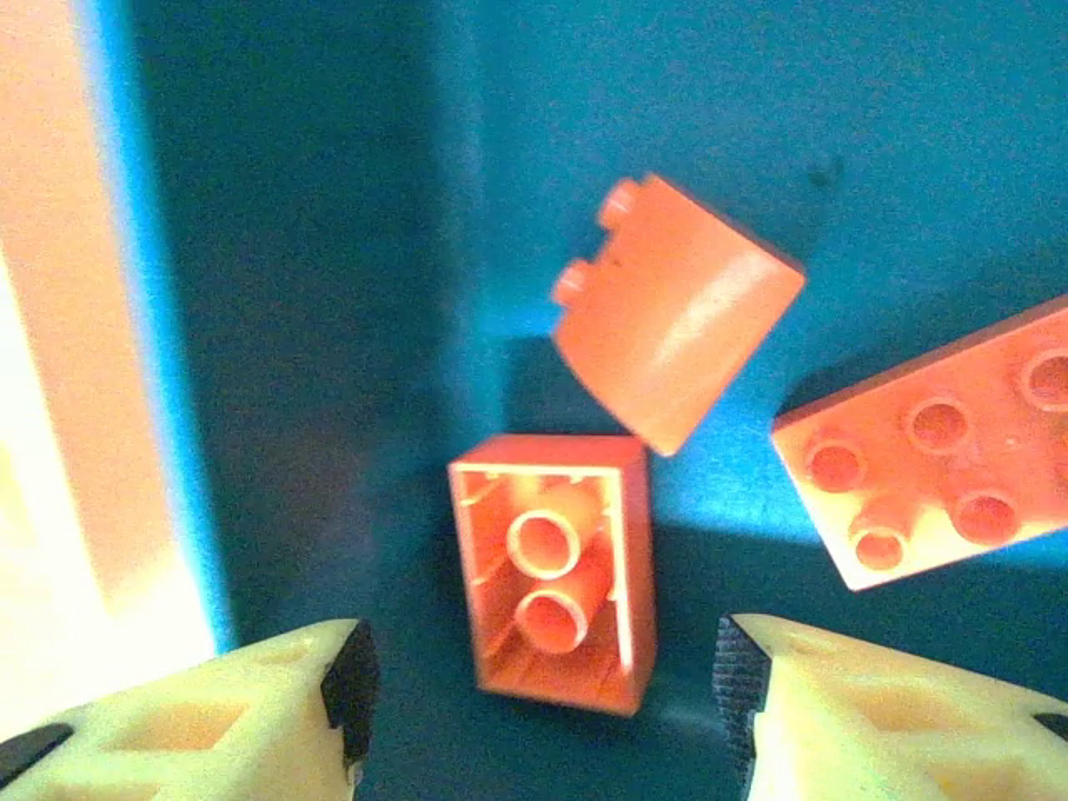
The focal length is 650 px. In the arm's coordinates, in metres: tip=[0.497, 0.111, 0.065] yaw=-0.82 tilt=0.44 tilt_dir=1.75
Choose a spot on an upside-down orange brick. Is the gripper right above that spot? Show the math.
Upside-down orange brick: at (559, 568)
Where the gripper would land: (604, 559)
Gap right in the image ≈ -0.008 m
Gap up in the image ≈ -0.001 m
Image right, in the arm's axes = (cos(yaw), sin(yaw)) = (cos(-0.82), sin(-0.82)) = (0.682, -0.731)
Image up, in the arm's axes = (-sin(yaw), cos(yaw)) = (0.731, 0.682)
Move = gap right * image right + gap up * image up = -0.008 * (0.682, -0.731) + (-0.001) * (0.731, 0.682) = (-0.006, 0.005) m
Goal = tip + move = (0.497, 0.111) + (-0.006, 0.005) = (0.491, 0.116) m
Length of the move = sqrt((-0.006)^2 + 0.005^2) = 0.008 m
Lined up (within 0.02 m)? 0.008 < 0.02, so yes
